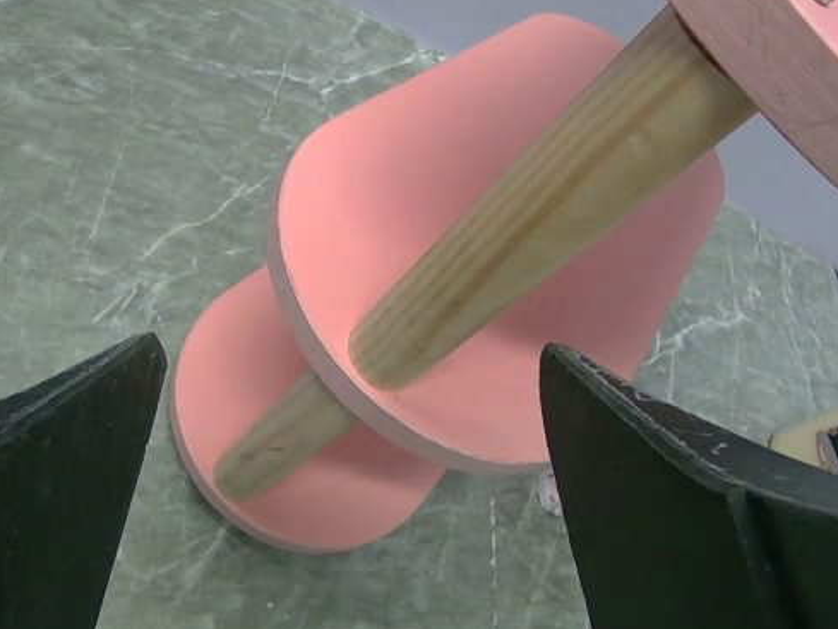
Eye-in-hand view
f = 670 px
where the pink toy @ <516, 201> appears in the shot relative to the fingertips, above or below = Above.
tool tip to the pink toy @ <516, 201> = 6.0 cm.
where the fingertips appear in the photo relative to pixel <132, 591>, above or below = Above.
